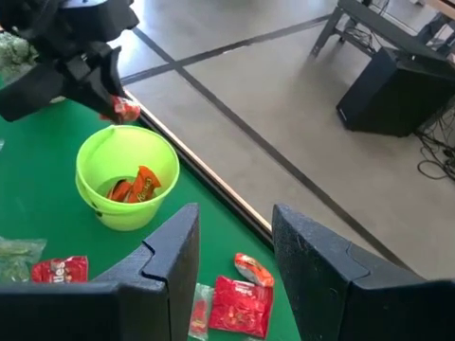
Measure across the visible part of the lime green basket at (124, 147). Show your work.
True size ≈ 15.4 cm
Edges: (96, 213), (151, 131)
Apparent size = √((151 - 96)² + (213 - 131)²) = 99 px
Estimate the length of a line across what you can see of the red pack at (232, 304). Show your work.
True size ≈ 9.3 cm
Edges: (212, 301), (270, 312)
Apparent size = √((270 - 212)² + (312 - 301)²) = 59 px
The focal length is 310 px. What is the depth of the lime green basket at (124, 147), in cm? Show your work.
Distance = focal length · true size / apparent size = 310 · 15.4 / 99 = 48.2 cm
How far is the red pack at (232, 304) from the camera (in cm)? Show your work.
Distance = focal length · true size / apparent size = 310 · 9.3 / 59 = 48.9 cm
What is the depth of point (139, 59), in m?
2.191
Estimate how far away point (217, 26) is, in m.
2.768
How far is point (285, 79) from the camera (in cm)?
254.3
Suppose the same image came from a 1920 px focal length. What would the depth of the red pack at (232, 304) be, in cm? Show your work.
Distance = focal length · true size / apparent size = 1920 · 9.3 / 59 = 302.6 cm
